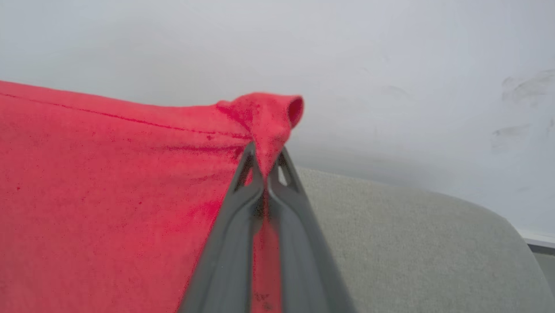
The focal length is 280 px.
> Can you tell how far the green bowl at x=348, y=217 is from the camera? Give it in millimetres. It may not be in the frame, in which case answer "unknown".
unknown
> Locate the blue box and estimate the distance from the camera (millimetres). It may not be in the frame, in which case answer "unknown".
unknown
> Do you see a white wall anywhere? (Y/N)
Y
